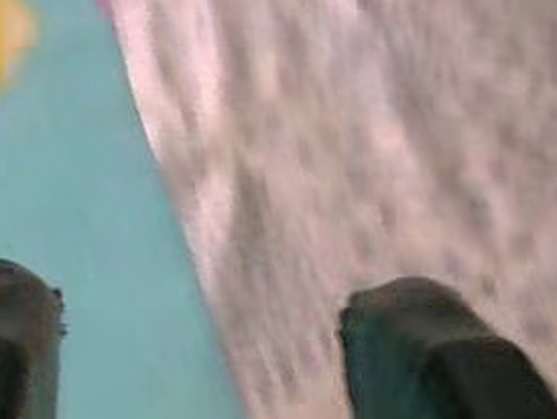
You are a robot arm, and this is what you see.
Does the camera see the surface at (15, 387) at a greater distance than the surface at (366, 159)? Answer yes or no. no
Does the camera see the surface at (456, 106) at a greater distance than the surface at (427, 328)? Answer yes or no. yes
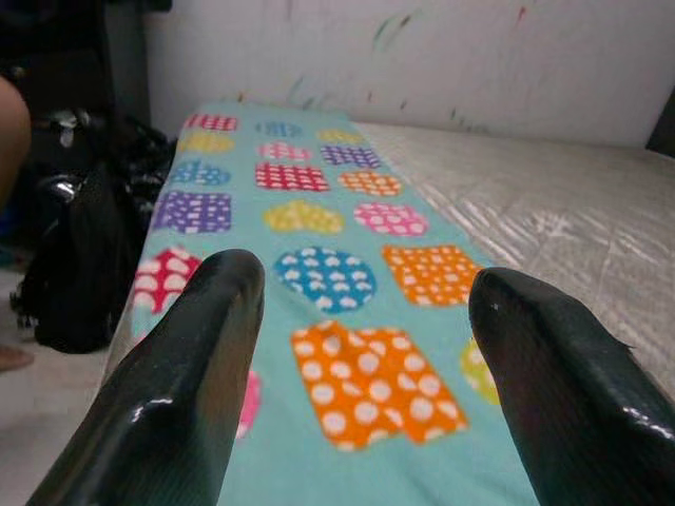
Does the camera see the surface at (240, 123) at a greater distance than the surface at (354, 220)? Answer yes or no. yes
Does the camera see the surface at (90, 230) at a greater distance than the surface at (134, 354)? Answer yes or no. yes
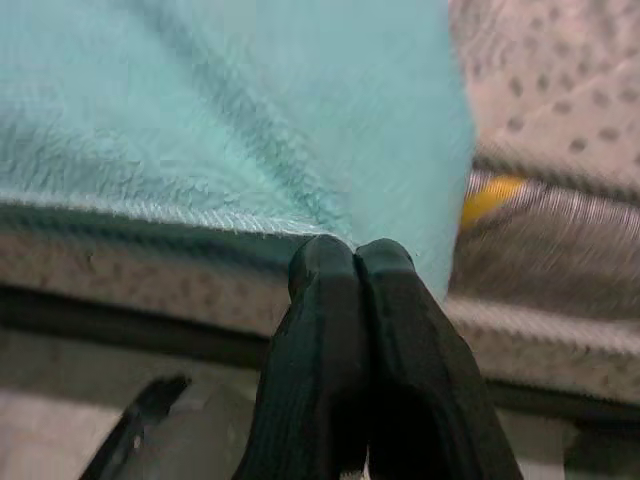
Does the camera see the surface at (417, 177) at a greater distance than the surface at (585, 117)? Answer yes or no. no
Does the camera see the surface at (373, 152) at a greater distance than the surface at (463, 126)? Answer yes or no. no
